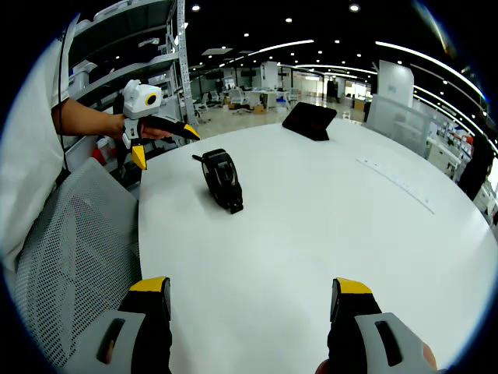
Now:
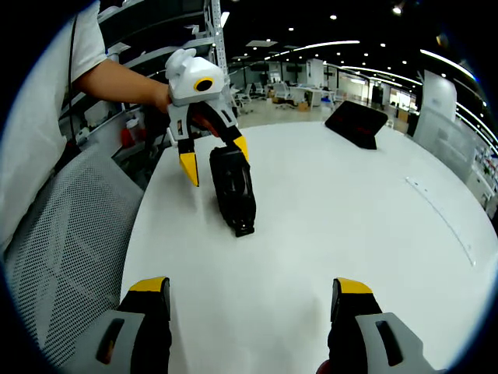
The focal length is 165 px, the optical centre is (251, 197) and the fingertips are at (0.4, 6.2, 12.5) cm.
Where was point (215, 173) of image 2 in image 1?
[207, 170]
